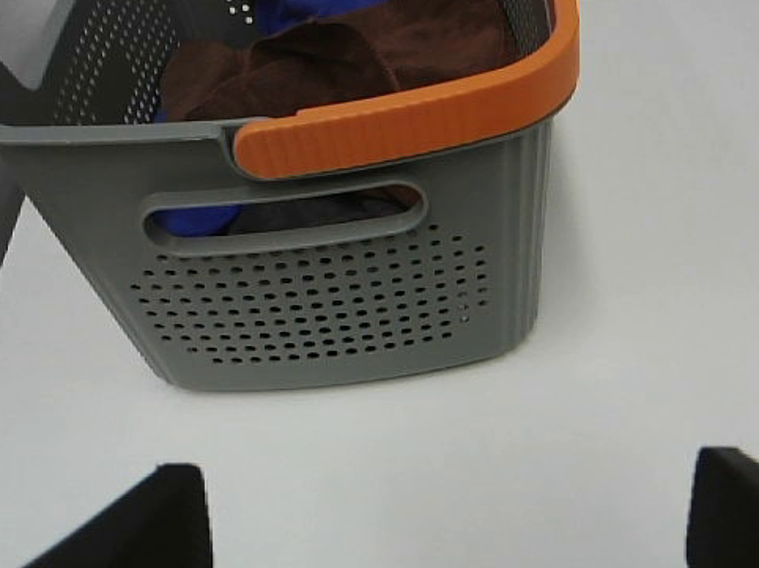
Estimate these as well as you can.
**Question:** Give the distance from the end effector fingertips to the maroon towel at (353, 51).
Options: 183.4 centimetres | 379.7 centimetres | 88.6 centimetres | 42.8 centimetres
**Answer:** 42.8 centimetres

